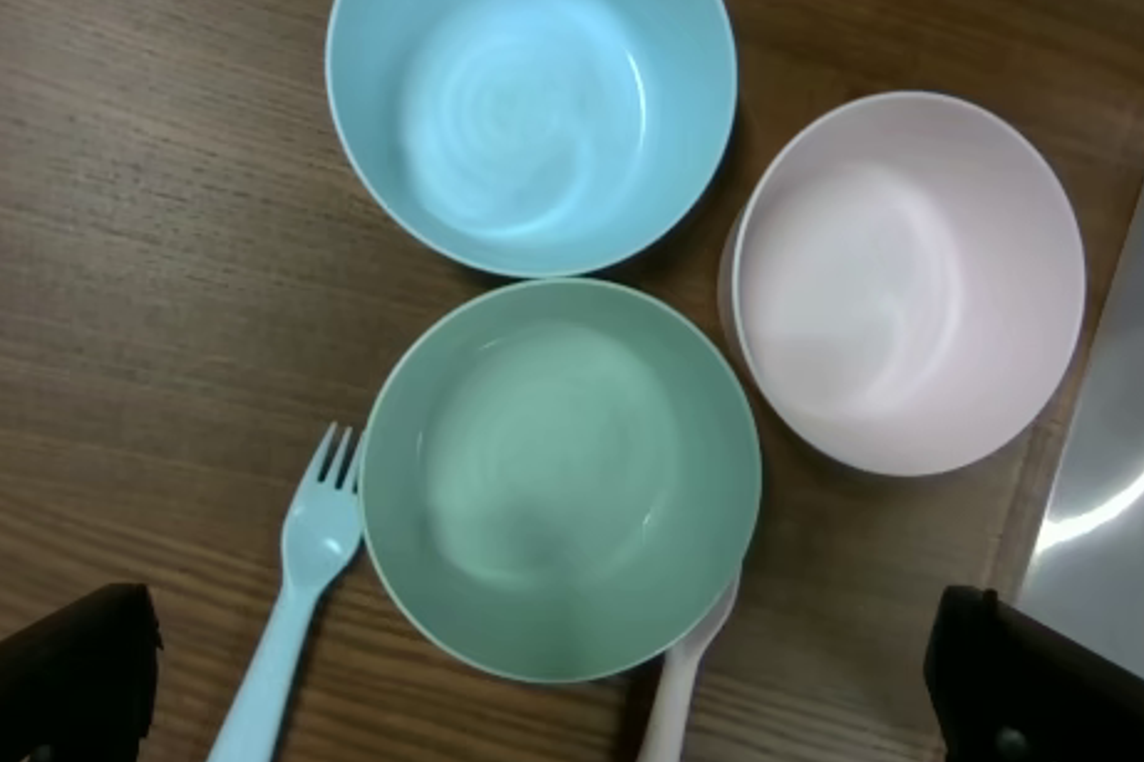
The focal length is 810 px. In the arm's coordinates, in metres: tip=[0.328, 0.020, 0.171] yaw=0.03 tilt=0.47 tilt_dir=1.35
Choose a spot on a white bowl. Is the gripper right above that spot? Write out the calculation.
White bowl: pixel (902, 286)
Where the gripper would land: (476, 435)
Offset right in the picture ≈ 0.156 m
Offset up in the picture ≈ 0.053 m
Picture right, in the arm's axes = (cos(yaw), sin(yaw)) = (cos(0.03), sin(0.03)) = (1.000, 0.030)
Picture up, in the arm's axes = (-sin(yaw), cos(yaw)) = (-0.030, 1.000)
Move = offset right × picture right + offset up × picture up = 0.156 × (1.000, 0.030) + 0.053 × (-0.030, 1.000) = (0.154, 0.058) m
New position = tip + move = (0.328, 0.020) + (0.154, 0.058) = (0.482, 0.078) m
Length of the move = √(0.154² + 0.058²) = 0.165 m
Lined up (within 0.02 m)? 0.165 ≥ 0.02, so no
